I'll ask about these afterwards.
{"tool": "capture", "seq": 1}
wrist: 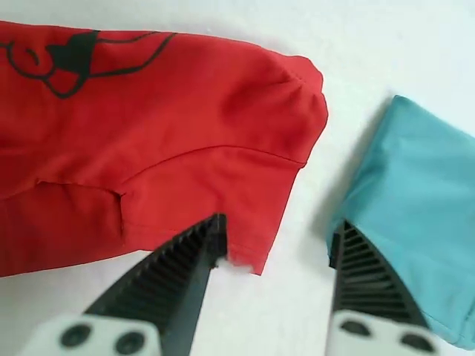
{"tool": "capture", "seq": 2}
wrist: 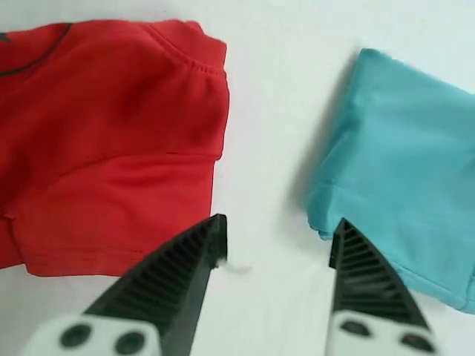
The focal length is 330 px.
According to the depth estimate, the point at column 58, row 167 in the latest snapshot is 20.9 centimetres from the camera.
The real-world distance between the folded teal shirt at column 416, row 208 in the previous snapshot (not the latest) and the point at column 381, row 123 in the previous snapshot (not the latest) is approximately 6.7 centimetres.
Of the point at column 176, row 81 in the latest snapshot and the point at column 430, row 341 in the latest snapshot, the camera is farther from the point at column 176, row 81 in the latest snapshot.
